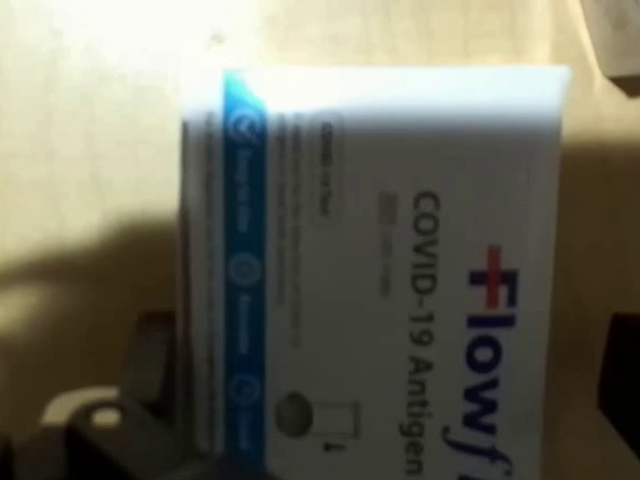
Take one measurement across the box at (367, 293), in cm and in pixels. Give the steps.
Real size: about 7.5 cm
Edge pixels: (182, 293), (549, 293)
Size in pixels = 549 - 182 = 367 px
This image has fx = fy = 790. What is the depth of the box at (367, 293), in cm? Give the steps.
Depth = focal length * real size / size in pixels = 790 * 7.5 / 367 = 16.1 cm
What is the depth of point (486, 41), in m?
0.159
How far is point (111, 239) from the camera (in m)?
0.171
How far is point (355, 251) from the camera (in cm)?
15.9
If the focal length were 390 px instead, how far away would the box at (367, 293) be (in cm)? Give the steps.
Depth = focal length * real size / size in pixels = 390 * 7.5 / 367 = 8.0 cm
